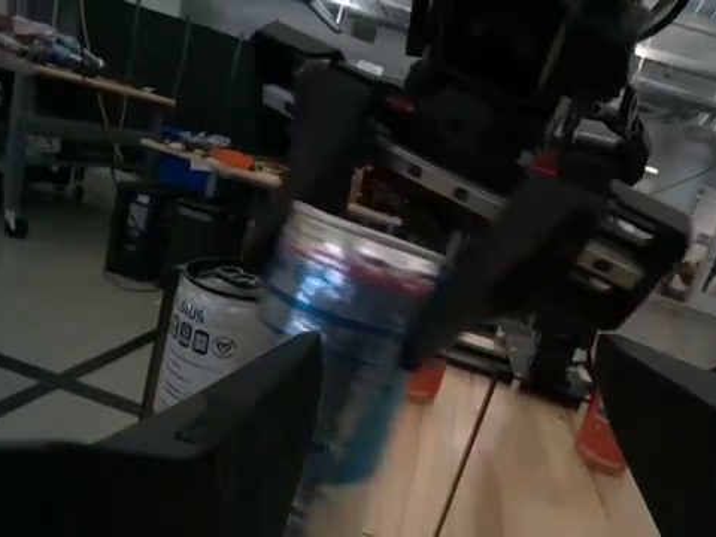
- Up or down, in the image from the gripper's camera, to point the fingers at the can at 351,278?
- up
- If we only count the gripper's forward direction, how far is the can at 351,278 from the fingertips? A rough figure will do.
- ~17 mm
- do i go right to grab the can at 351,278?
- nope
